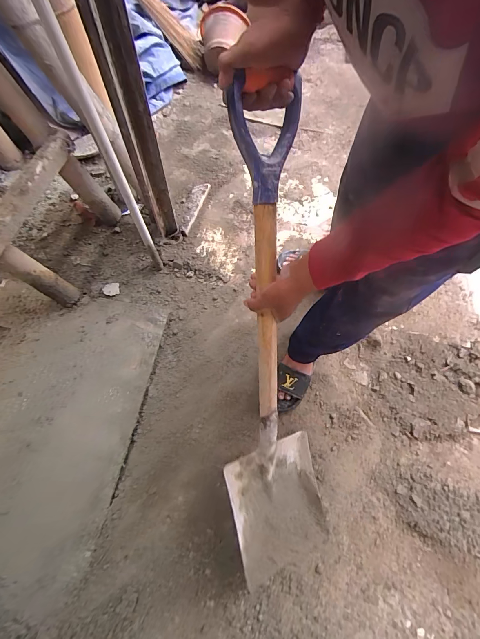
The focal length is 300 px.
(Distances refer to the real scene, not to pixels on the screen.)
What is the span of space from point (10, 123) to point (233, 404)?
1302 mm

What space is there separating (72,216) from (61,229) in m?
0.06

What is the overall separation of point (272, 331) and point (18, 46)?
135.2 centimetres

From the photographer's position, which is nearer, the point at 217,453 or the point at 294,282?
the point at 294,282

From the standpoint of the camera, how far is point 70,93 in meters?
0.69

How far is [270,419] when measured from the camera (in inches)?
24.54

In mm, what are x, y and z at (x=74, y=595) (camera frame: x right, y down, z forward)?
(-389, 648, 700)

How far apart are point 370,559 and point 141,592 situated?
56.4 cm

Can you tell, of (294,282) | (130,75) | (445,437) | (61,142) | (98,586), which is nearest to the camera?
(294,282)

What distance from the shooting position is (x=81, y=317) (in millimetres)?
937

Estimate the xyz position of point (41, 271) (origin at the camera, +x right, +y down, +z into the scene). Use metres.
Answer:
(-0.547, -0.133, 0.823)

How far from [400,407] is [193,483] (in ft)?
2.15

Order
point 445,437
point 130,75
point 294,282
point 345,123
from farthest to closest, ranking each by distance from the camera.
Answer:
point 345,123 > point 445,437 > point 130,75 > point 294,282

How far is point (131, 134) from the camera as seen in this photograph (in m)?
0.71

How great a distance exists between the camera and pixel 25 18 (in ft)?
1.98

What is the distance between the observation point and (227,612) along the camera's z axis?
703mm

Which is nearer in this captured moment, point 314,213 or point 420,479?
point 420,479

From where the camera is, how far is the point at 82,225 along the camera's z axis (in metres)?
1.07

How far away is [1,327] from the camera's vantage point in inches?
35.82

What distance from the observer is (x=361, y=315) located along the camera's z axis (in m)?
0.62

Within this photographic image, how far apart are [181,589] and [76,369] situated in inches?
24.84

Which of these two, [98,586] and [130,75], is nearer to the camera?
[130,75]

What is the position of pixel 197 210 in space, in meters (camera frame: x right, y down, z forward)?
(-0.158, -0.406, 1.107)
